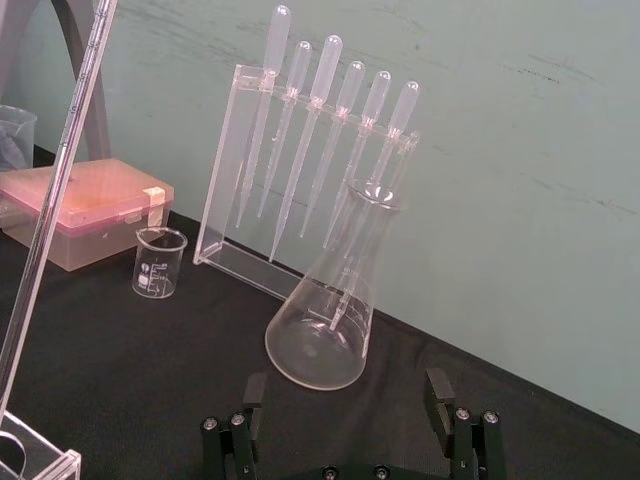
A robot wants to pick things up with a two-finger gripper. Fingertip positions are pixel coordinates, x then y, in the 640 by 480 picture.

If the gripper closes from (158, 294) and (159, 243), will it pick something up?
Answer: Yes

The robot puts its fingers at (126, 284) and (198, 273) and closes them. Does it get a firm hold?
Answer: Yes

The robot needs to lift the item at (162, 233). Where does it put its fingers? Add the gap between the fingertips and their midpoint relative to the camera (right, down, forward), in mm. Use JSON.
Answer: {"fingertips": [[118, 263], [194, 271]], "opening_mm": 61, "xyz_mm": [-142, 18, 335]}

